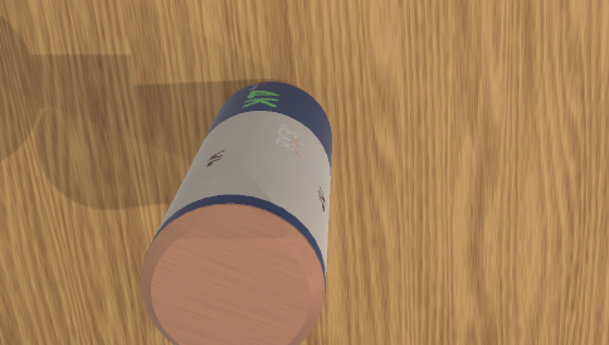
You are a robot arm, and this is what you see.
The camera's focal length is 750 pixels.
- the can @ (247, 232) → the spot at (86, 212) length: 17.4 centimetres.
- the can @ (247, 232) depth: 20.9 centimetres.
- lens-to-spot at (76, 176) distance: 35.3 centimetres.
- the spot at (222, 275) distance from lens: 21.4 centimetres.
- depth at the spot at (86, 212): 36.0 centimetres.
